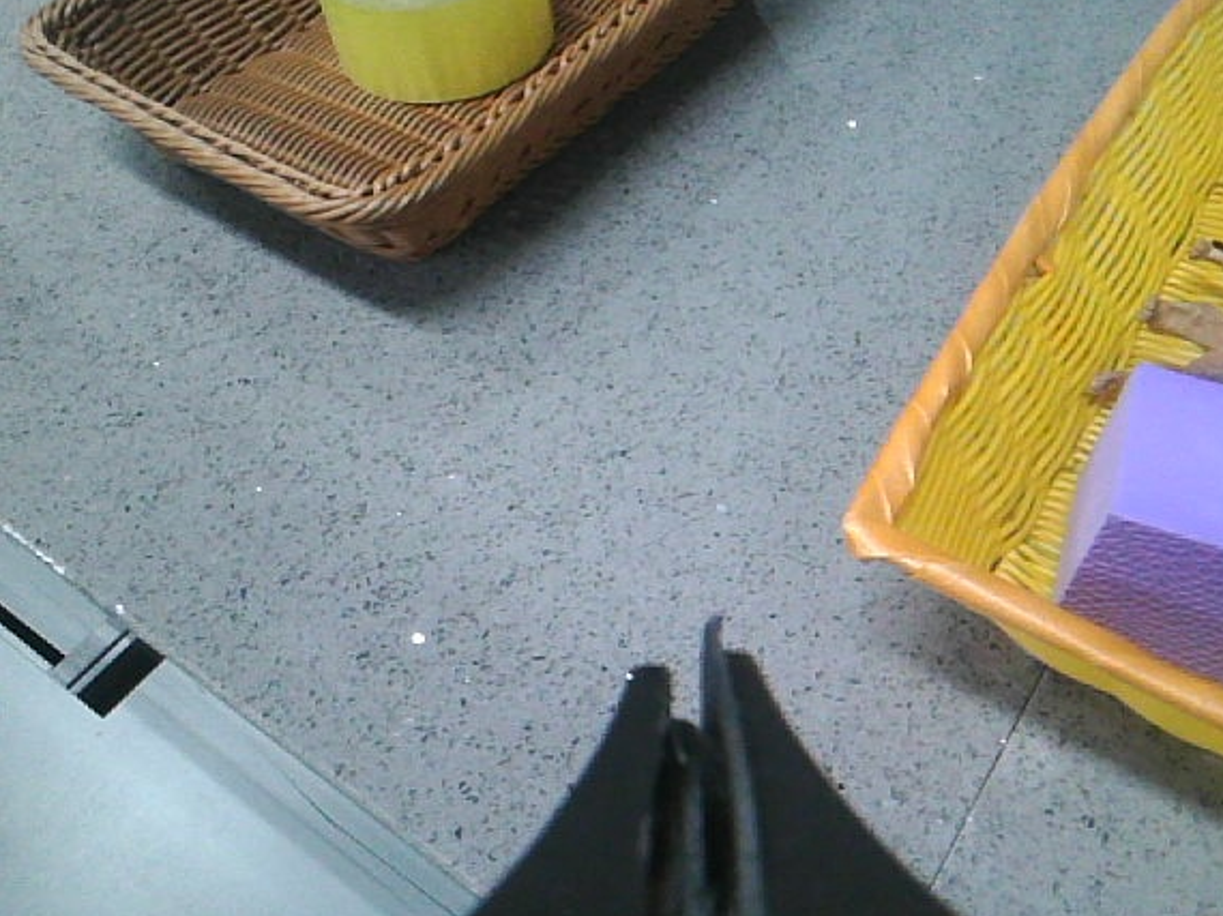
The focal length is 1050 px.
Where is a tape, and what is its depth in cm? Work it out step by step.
Position in the image: (430, 18)
Opposite edges: (329, 33), (552, 33)
Apparent span = 552 − 329 = 223 px
Real span ≈ 10.5 cm
Distance = focal length × real span / apparent span = 1050 × 10.5 / 223 = 49.4 cm
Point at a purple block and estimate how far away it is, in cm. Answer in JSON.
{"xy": [1211, 522], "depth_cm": 27.5}
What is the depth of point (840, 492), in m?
0.38
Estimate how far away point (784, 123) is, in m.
0.51
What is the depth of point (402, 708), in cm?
33.8
